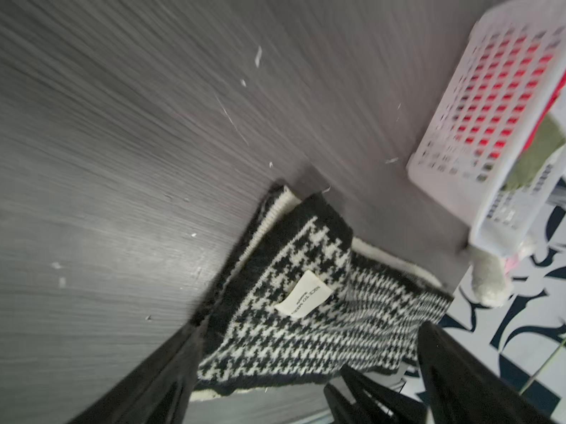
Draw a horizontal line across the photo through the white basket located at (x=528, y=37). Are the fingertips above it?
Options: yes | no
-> no
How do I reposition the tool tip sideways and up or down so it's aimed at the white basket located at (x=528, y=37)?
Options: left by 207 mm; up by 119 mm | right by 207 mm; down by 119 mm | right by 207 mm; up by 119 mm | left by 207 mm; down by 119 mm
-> right by 207 mm; up by 119 mm
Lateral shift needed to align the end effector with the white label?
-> Right by 7 mm.
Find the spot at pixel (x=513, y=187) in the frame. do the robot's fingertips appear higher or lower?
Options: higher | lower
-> lower
